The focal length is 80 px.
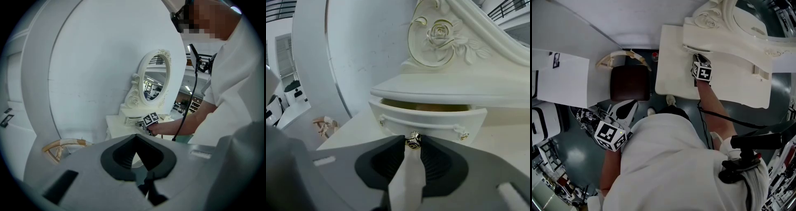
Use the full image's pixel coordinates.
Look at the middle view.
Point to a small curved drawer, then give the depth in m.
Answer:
(428,118), 0.097 m

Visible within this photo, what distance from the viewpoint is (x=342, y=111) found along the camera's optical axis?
670 millimetres

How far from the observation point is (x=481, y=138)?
10.0cm

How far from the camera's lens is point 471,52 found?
0.120 m

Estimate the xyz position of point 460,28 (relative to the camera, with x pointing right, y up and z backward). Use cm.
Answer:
(13.3, 17.7, -10.4)

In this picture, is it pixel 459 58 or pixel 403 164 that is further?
pixel 459 58

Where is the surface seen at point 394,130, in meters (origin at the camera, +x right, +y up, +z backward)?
(-0.006, -0.039, -0.130)

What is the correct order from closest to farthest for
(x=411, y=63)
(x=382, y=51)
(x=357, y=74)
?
1. (x=411, y=63)
2. (x=382, y=51)
3. (x=357, y=74)

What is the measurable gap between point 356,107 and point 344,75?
232 mm

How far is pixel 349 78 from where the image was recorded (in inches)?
18.74

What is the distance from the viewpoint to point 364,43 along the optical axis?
0.990ft

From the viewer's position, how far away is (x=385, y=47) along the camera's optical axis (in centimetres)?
26.4

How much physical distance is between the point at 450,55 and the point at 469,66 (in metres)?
0.056

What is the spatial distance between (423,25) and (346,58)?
465 mm

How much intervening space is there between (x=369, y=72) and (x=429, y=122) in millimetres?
365

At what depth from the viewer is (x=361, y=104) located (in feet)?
1.747

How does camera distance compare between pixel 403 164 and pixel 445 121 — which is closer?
pixel 445 121

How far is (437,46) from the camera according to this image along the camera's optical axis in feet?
0.482
